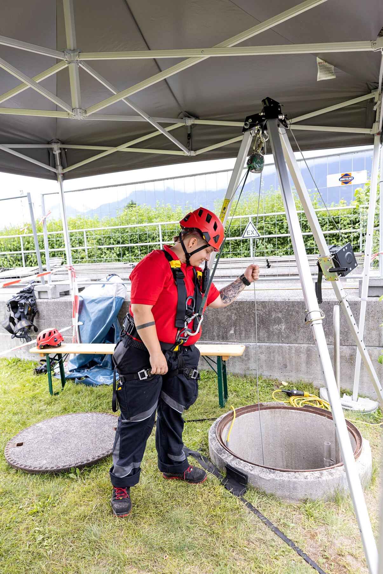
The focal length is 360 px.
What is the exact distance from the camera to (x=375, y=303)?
4.04 meters

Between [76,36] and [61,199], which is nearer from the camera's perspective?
[76,36]

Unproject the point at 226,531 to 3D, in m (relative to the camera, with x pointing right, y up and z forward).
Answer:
(0.21, -1.52, 2.21)

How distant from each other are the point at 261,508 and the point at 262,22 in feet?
10.2

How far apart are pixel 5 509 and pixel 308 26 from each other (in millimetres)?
3917

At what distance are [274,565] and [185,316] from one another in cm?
146

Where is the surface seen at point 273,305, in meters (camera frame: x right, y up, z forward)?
(1.03, -0.23, 4.46)

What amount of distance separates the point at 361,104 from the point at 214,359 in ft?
11.4

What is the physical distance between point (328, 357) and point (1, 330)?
5907mm

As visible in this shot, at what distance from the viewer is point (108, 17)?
2.84 metres

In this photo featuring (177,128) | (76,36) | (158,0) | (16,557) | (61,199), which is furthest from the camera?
(61,199)

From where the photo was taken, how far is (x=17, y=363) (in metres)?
5.76

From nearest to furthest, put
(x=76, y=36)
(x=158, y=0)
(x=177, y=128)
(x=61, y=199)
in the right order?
1. (x=158, y=0)
2. (x=76, y=36)
3. (x=177, y=128)
4. (x=61, y=199)

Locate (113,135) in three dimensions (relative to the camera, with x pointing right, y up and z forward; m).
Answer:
(-0.96, 1.87, 4.38)

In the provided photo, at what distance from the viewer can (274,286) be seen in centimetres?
552

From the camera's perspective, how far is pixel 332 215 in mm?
5840

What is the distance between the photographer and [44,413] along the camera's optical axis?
4012mm

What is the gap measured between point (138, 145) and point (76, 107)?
5.27 feet

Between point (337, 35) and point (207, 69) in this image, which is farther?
point (207, 69)

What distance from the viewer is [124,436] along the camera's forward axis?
235 cm

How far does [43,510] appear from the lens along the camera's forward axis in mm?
2486

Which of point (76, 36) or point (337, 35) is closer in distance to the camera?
point (337, 35)

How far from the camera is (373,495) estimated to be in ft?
7.98
